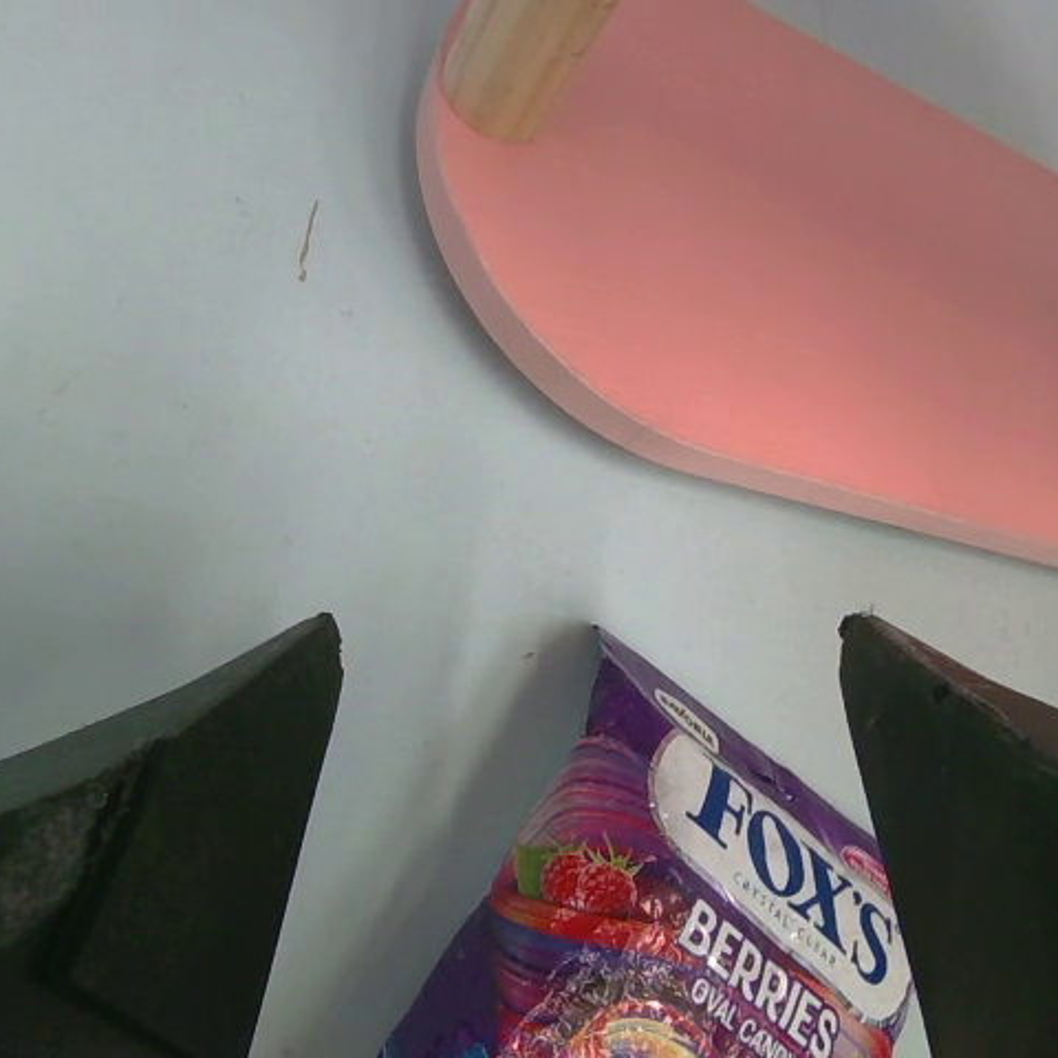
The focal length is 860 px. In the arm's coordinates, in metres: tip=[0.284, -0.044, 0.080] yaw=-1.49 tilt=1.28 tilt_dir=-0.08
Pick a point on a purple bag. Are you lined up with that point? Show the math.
Purple bag: pixel (684, 904)
Going straight down, the gripper lands at: (458, 699)
Gap right in the image ≈ 0.041 m
Gap up in the image ≈ -0.045 m
Image right, in the arm's axes = (cos(yaw), sin(yaw)) = (cos(-1.49), sin(-1.49)) = (0.081, -0.997)
Image up, in the arm's axes = (-sin(yaw), cos(yaw)) = (0.997, 0.081)
Move = gap right * image right + gap up * image up = 0.041 * (0.081, -0.997) + (-0.045) * (0.997, 0.081) = (-0.042, -0.045) m
Goal = tip + move = (0.284, -0.044) + (-0.042, -0.045) = (0.242, -0.089) m
Length of the move = sqrt((-0.042)^2 + (-0.045)^2) = 0.062 m
Lined up (within 0.02 m)? 0.062 >= 0.02, so no
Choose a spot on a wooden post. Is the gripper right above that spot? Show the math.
Wooden post: pixel (516, 49)
Going straight down, the gripper lands at: (458, 699)
Gap right in the image ≈ -0.012 m (measured in the arm's xy plane; from this camera angle, the point appears right of the landing spot)
Gap up in the image ≈ 0.145 m
Image right, in the arm's axes = (cos(yaw), sin(yaw)) = (cos(-1.49), sin(-1.49)) = (0.081, -0.997)
Image up, in the arm's axes = (-sin(yaw), cos(yaw)) = (0.997, 0.081)
Move = gap right * image right + gap up * image up = -0.012 * (0.081, -0.997) + 0.145 * (0.997, 0.081) = (0.144, 0.024) m
Goal = tip + move = (0.284, -0.044) + (0.144, 0.024) = (0.428, -0.020) m
Length of the move = sqrt(0.144^2 + 0.024^2) = 0.146 m
Lined up (within 0.02 m)? 0.146 >= 0.02, so no
